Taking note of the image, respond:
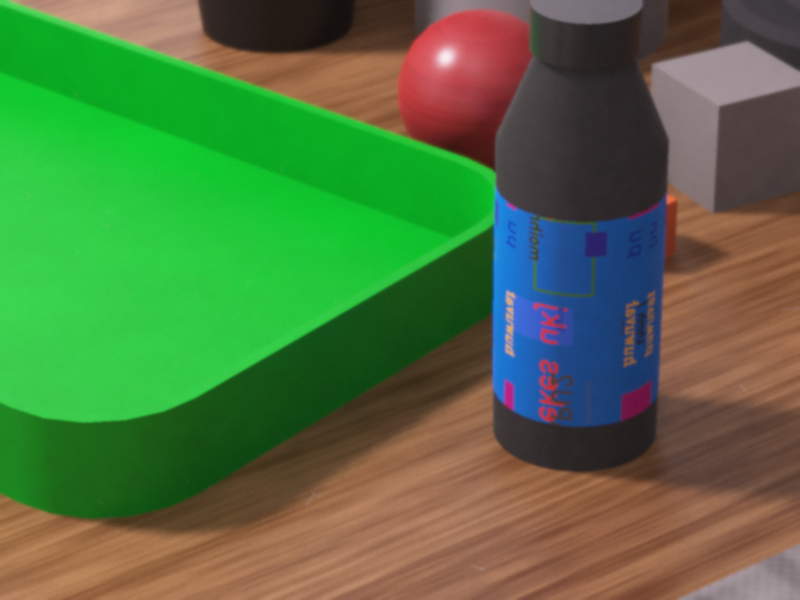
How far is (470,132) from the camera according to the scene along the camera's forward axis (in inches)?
35.28

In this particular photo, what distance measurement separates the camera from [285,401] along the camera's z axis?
0.770 metres

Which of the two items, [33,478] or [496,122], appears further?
[496,122]

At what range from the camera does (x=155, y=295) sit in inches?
33.37

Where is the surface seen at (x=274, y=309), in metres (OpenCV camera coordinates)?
(-0.039, 0.003, 0.839)

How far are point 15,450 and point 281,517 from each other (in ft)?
0.247

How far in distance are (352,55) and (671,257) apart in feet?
0.645

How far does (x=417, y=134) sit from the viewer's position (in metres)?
0.909

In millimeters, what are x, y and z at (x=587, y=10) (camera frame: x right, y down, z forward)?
(49, -76, 713)

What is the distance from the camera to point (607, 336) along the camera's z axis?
0.741 meters

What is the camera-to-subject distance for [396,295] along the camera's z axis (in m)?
0.798

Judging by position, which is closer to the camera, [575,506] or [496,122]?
[575,506]

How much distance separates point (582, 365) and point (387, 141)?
16.5 centimetres

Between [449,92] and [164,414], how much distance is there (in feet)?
0.677

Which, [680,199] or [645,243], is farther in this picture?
[680,199]

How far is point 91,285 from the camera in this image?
2.801 feet

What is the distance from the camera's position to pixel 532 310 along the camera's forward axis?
74.1 cm

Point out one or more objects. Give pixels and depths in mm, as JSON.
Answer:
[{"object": "bottle", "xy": [579, 244], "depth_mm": 726}, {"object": "ball", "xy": [463, 81], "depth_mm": 892}]
